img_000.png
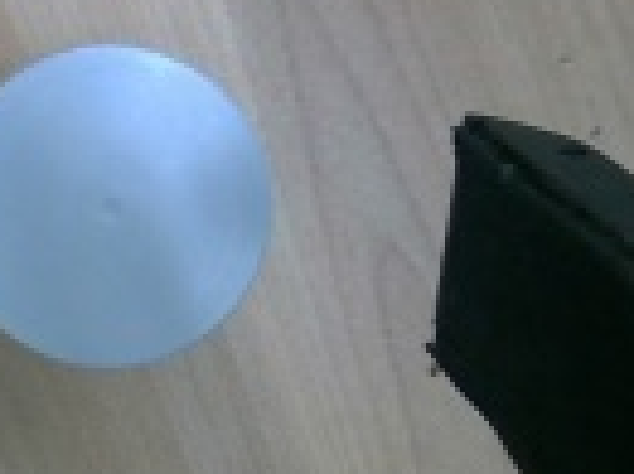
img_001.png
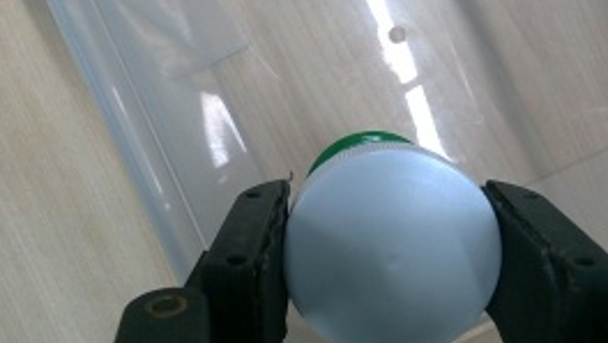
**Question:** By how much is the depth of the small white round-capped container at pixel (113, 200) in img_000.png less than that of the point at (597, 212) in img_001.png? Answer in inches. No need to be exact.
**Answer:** 2 inches.

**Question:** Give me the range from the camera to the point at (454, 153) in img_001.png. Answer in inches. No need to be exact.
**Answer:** 7 inches.

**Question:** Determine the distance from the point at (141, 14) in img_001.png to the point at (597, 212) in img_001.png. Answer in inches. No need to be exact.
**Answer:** 7 inches.

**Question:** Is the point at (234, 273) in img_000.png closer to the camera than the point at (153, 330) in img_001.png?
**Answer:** No.

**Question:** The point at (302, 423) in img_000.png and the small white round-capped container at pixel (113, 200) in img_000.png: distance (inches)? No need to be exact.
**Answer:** 3 inches.

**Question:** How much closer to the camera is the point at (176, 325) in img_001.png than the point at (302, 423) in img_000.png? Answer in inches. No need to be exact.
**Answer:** 5 inches.

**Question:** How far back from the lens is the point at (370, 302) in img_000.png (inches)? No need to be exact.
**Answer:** 8 inches.

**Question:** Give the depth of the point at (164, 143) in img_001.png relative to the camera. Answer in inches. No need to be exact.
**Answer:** 8 inches.

